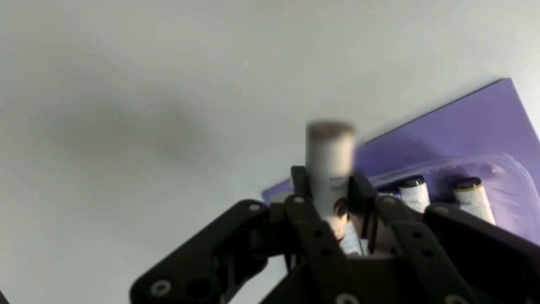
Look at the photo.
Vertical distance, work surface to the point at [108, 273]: 0 millimeters
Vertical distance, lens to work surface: 318 millimeters
